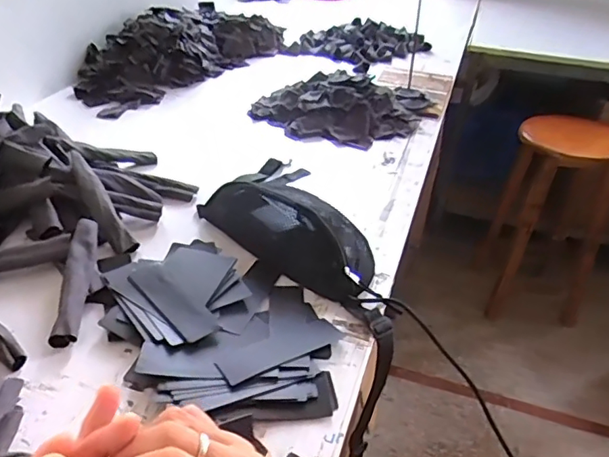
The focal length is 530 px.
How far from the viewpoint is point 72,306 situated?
0.625 meters

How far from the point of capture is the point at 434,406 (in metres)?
1.455

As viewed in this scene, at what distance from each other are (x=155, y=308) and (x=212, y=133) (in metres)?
0.608

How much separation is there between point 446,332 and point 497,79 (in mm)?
788

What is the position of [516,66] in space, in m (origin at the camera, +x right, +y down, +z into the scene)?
(0.623, -0.475, 1.573)

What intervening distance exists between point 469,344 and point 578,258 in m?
0.498

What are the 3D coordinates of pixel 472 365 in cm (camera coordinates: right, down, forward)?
(50.6, 41.4, 159.7)

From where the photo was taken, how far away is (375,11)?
2523mm

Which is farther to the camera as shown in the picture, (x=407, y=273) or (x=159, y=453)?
(x=407, y=273)

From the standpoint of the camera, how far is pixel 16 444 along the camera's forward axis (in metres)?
0.499

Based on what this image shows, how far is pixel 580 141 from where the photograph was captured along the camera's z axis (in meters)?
1.417

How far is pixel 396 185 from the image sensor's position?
944mm

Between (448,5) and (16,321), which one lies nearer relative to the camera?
(16,321)

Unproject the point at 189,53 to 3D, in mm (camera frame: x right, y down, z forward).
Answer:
(-291, -439, 1326)

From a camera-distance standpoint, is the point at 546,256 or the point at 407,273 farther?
the point at 407,273

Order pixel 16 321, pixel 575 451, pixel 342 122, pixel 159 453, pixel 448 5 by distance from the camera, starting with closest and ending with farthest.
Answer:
pixel 159 453 < pixel 16 321 < pixel 342 122 < pixel 575 451 < pixel 448 5

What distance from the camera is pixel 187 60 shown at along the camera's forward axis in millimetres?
1323

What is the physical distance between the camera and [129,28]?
1363mm

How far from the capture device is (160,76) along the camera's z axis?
1.285 meters

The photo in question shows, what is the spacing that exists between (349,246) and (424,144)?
0.466 metres

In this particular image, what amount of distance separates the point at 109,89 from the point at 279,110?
0.400 metres

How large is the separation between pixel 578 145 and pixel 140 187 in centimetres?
114.8

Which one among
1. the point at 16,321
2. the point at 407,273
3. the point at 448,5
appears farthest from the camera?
the point at 448,5
